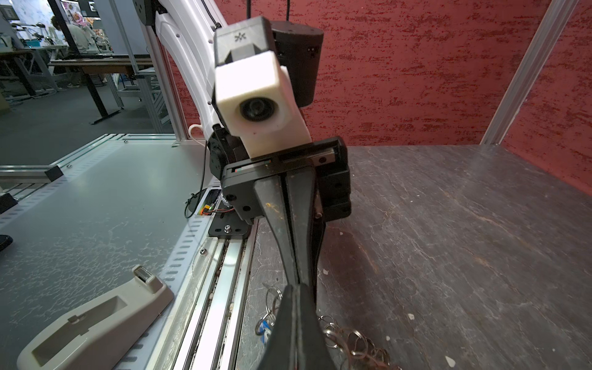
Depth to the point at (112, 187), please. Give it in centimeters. approx. 47.6 cm
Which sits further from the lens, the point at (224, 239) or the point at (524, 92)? the point at (524, 92)
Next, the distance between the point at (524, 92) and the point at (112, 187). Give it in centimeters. approx. 111.9 cm
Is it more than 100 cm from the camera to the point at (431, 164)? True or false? false
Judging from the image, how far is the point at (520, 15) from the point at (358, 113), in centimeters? approx. 44.4 cm
